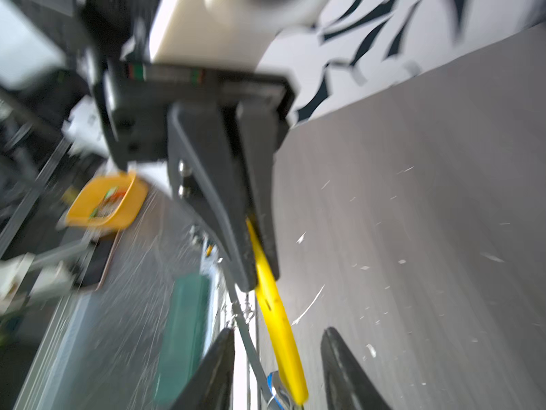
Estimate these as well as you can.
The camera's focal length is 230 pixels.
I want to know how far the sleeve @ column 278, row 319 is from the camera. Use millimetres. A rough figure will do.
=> 96 mm.
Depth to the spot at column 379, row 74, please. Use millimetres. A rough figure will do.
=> 617 mm.
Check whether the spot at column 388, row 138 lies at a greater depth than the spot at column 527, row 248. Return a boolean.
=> True
